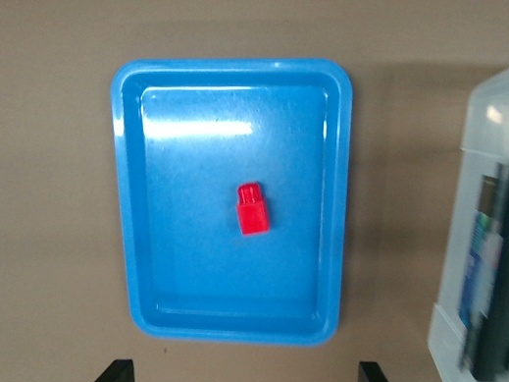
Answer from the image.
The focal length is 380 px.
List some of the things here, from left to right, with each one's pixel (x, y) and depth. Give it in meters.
1. blue plastic tray: [188, 133]; 0.447 m
2. small red plastic block: [251, 207]; 0.438 m

